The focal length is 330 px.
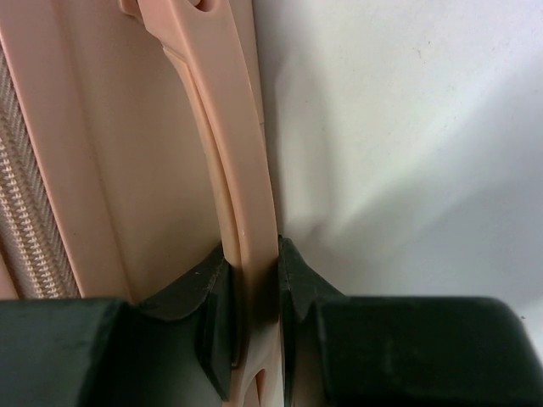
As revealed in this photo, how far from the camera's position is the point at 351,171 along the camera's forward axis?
15.0cm

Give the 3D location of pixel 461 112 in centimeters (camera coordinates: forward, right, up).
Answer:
(11.2, 6.3, 3.1)

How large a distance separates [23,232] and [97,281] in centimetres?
2.7

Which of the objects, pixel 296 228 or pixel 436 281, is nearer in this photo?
pixel 436 281

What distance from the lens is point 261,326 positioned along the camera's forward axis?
126mm

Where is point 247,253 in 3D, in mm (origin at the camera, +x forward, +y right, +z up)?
(112, -9, -17)

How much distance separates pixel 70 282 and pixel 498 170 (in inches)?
5.88

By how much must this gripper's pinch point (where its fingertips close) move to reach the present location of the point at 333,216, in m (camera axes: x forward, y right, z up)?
(0.016, 0.036, 0.012)

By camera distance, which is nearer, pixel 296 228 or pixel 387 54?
pixel 387 54

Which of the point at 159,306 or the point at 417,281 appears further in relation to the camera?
the point at 417,281

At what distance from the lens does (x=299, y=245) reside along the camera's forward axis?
0.621ft

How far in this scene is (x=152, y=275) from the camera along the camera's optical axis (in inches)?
5.05

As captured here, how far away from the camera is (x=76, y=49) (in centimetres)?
10.4

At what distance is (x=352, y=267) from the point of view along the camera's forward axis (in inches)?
6.56

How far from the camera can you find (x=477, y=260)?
0.123m

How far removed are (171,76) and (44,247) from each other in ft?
0.242

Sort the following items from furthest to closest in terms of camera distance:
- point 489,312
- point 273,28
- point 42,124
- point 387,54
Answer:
point 273,28 → point 387,54 → point 42,124 → point 489,312

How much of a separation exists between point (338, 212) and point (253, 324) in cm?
6.9

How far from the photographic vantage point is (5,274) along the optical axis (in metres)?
0.109

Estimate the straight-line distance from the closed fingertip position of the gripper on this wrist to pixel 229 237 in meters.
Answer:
0.039

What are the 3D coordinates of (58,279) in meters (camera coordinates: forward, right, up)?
(0.112, -0.074, -0.026)

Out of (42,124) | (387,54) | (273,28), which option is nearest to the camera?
(42,124)

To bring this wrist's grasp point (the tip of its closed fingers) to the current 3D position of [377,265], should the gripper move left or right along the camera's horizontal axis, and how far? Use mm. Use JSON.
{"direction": "right", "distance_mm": 55}

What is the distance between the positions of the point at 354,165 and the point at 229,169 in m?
0.066

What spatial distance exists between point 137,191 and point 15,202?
0.036m

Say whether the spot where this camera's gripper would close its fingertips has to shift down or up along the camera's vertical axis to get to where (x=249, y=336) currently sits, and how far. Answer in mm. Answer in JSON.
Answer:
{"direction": "down", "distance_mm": 30}

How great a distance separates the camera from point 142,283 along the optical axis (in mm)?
126
